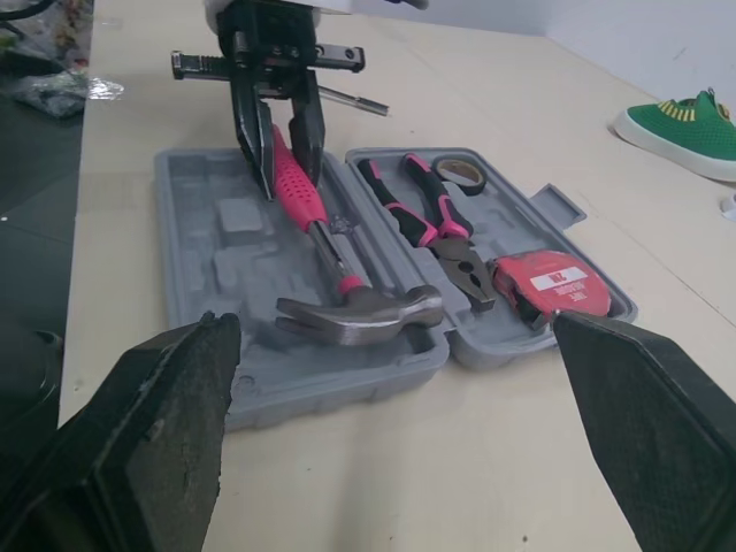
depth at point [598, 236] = 357 mm
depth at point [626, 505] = 74 mm
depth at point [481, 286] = 255 mm
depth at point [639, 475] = 70 mm
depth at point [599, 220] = 377 mm
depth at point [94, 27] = 471 mm
